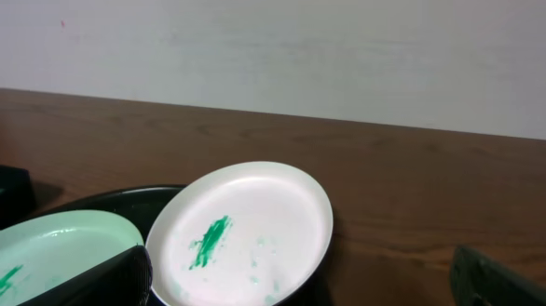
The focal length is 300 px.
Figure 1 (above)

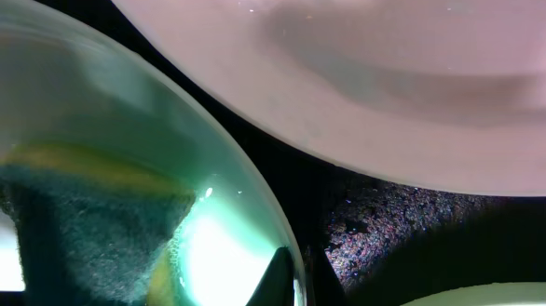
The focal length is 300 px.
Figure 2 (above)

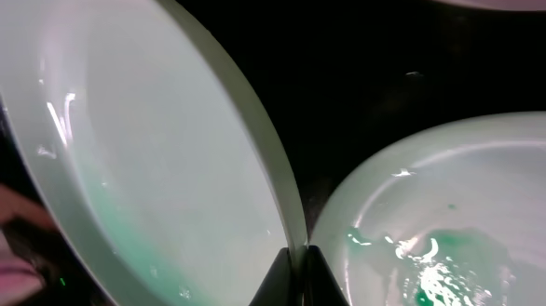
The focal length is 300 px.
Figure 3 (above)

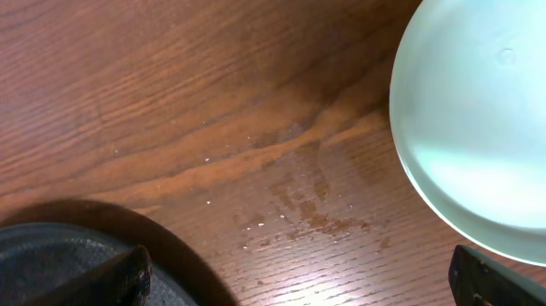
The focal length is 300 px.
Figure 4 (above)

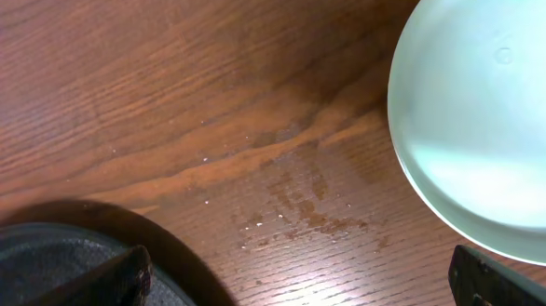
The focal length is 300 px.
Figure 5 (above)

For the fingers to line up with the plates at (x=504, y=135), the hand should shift 13 centimetres to the right.
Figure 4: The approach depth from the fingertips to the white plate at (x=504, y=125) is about 11 centimetres.
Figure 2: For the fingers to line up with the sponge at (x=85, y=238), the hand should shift 6 centimetres to the left.
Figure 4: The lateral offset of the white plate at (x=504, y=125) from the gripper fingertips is 13 centimetres to the right.
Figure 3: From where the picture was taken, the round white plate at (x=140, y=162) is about 15 centimetres away.
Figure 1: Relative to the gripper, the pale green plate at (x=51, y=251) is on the left.
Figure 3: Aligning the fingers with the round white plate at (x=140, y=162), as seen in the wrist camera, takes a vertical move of 1 centimetre up.
